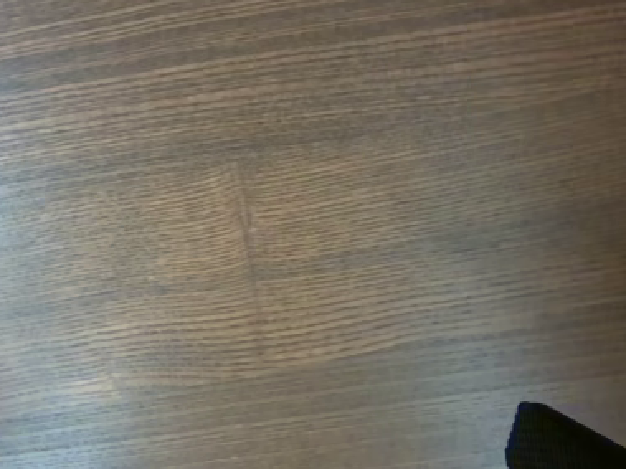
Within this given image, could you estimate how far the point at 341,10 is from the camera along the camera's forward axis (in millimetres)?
228

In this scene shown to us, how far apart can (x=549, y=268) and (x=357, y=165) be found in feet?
0.342

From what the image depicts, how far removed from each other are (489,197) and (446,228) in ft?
0.078

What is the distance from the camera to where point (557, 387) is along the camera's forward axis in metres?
0.280

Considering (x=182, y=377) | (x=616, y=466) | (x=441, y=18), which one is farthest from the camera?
(x=182, y=377)

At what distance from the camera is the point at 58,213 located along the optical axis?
0.230m

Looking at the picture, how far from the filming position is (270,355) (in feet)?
0.846

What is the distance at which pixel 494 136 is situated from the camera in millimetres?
248

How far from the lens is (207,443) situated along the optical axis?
264 millimetres

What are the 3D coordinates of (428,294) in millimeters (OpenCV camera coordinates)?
(54, 28, 261)

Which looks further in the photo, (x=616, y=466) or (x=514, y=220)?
(x=514, y=220)

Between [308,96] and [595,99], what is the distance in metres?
0.127

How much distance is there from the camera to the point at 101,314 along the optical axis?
24.3 centimetres

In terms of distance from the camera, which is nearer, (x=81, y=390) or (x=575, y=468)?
(x=575, y=468)

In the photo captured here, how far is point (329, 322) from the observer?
25.8 centimetres

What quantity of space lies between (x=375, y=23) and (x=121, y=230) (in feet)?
0.470

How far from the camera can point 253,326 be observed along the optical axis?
25.4cm

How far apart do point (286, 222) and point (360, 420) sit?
0.108 meters

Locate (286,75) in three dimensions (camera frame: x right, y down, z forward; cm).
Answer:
(-1.2, -6.9, 23.0)

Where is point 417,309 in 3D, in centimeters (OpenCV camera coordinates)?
(4.8, 3.6, 26.2)

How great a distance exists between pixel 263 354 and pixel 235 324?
0.067 feet

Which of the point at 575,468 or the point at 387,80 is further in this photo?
the point at 387,80

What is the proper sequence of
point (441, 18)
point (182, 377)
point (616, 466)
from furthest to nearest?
point (182, 377), point (441, 18), point (616, 466)
